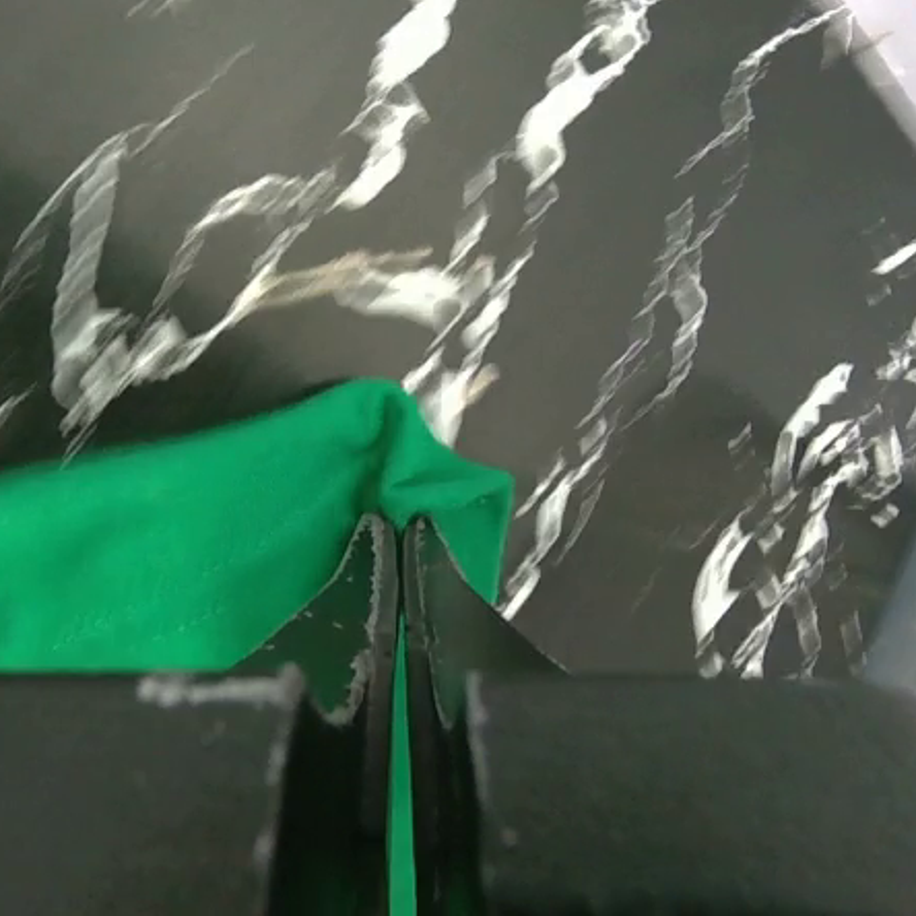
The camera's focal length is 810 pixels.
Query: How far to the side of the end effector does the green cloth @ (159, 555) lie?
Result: Estimate: 4.0 centimeters to the left.
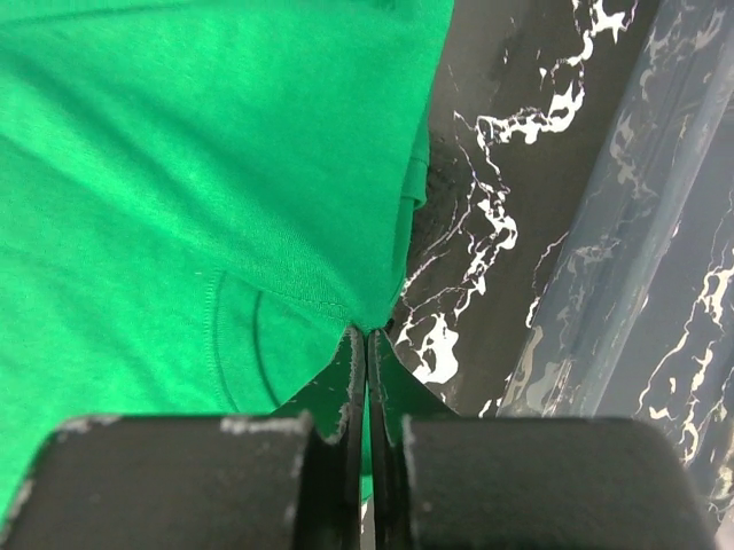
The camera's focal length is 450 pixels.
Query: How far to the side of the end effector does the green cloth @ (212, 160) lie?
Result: Estimate: 6.7 centimeters to the left.
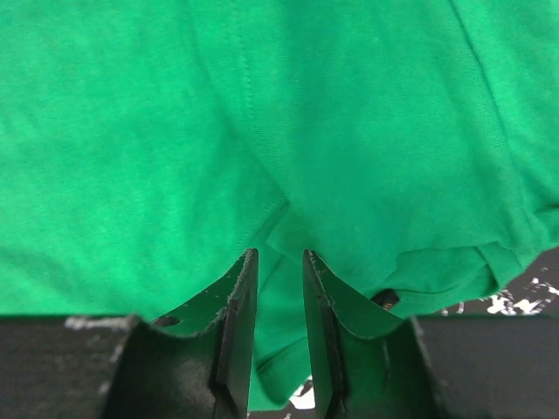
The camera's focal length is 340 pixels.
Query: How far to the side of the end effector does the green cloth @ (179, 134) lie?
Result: Estimate: 4.2 centimeters to the left.
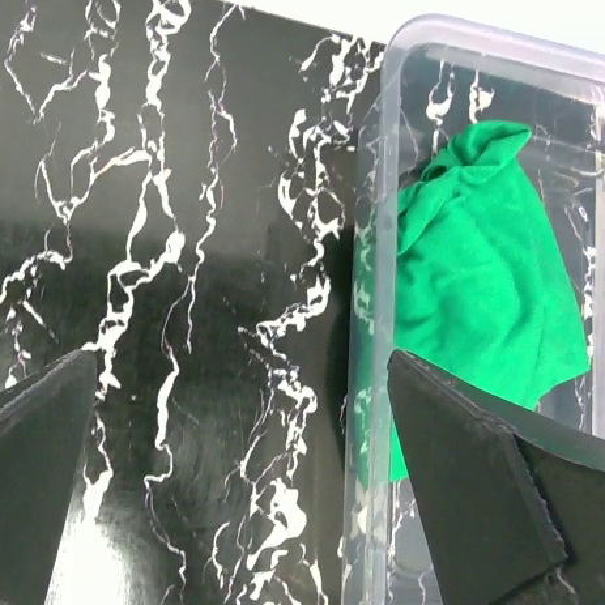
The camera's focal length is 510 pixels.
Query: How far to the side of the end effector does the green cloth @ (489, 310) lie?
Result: Estimate: 15.5 centimeters to the right.
